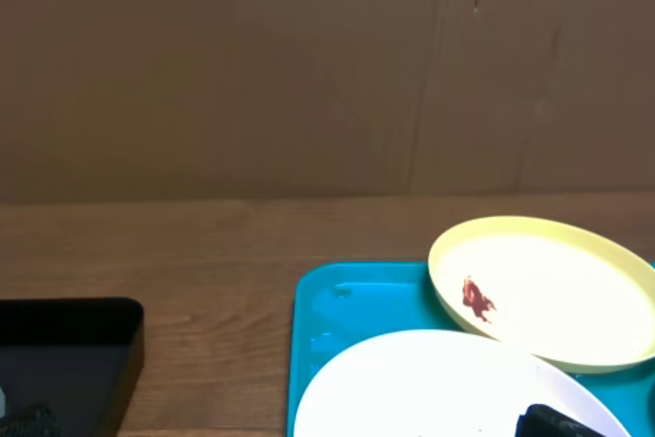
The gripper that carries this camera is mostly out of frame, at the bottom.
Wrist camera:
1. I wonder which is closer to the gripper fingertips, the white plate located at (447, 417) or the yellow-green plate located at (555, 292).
The white plate.
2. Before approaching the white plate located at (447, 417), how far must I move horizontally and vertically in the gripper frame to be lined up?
Right: 0.100 m, down: 0.148 m.
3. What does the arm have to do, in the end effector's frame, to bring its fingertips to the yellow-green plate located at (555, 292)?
Right: 0.231 m, down: 0.132 m, forward: 0.281 m.
